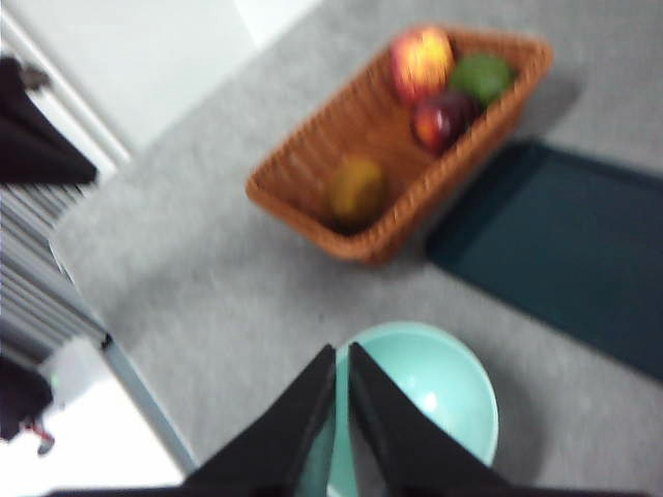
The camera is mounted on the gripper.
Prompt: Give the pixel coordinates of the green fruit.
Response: (482, 76)

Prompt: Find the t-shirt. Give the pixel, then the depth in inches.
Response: t-shirt not visible

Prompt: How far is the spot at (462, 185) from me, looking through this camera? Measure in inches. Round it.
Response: 18

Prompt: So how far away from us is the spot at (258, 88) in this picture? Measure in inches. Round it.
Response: 29

